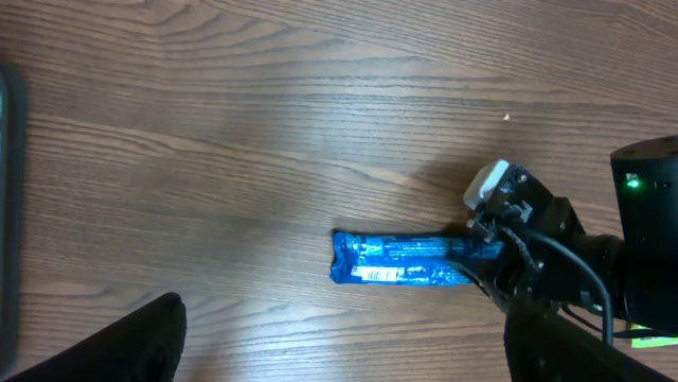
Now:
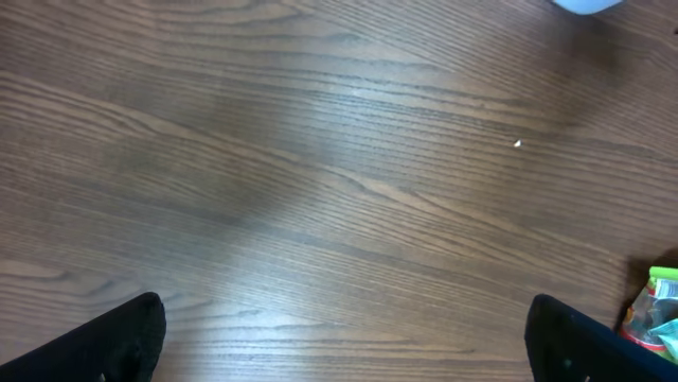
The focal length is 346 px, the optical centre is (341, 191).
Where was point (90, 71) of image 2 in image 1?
[113, 103]
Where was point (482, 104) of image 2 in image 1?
[467, 85]
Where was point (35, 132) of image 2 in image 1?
[71, 163]
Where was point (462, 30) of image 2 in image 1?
[437, 20]
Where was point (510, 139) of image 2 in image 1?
[498, 114]
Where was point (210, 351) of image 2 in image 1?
[246, 349]
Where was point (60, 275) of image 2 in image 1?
[103, 291]
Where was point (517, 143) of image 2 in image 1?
[506, 117]
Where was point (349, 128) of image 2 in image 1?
[347, 124]
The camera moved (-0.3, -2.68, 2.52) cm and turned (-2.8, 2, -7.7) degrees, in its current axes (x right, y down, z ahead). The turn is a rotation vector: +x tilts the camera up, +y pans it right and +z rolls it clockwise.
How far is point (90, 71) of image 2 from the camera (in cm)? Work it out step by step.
In image 1: (113, 103)
Lens distortion: small
With the camera's turn undone = (113, 103) rotated by (2.8, -2, 7.7) degrees = (107, 50)
Shift in y = 50 − 71 = -21 px
Pixels from centre = 50 − 191 = -141 px
Depth = (focal length × move down − pixels from centre × move ahead) ÷ shift = (346 × (-2.68) − (-141) × 2.52) ÷ (-21) = (-927.28 − (-355.32)) ÷ (-21) = -571.96 ÷ (-21) = 27.2 cm
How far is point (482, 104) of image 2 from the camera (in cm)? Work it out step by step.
In image 1: (467, 85)
Lens distortion: small
With the camera's turn undone = (467, 85) rotated by (2.8, -2, 7.7) degrees = (469, 85)
Shift in y = 85 − 104 = -19 px
Pixels from centre = 85 − 191 = -106 px
Depth = (focal length × move down − pixels from centre × move ahead) ÷ shift = (346 × (-2.68) − (-106) × 2.52) ÷ (-19) = (-927.28 − (-267.12)) ÷ (-19) = -660.16 ÷ (-19) = 34.7 cm
